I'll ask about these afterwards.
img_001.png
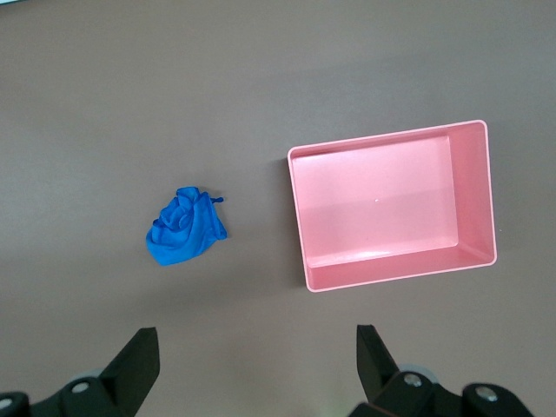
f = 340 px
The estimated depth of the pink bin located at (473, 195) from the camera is 58 cm.
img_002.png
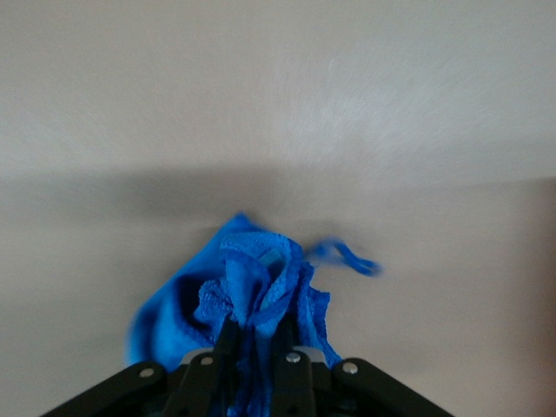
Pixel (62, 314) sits 20 cm from the camera.
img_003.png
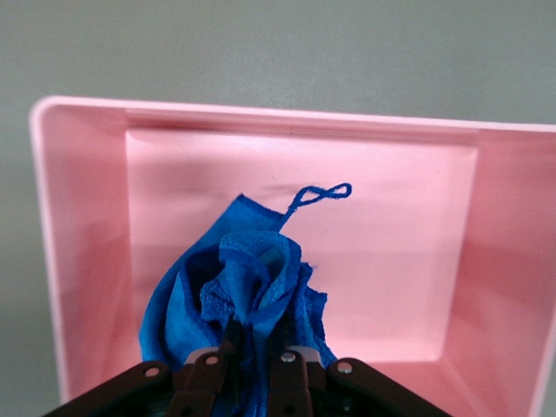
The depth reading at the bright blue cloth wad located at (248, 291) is 14 cm.
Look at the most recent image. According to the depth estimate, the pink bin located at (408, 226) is 29 cm from the camera.
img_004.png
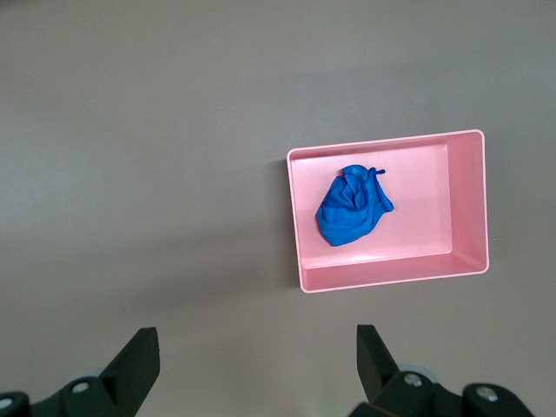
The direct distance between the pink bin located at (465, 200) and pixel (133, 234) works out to 62 cm.
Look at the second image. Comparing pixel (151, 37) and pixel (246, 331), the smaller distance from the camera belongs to pixel (246, 331).
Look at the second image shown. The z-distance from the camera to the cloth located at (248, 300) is 14 cm.
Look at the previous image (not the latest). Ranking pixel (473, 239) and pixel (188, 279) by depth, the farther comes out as pixel (473, 239).
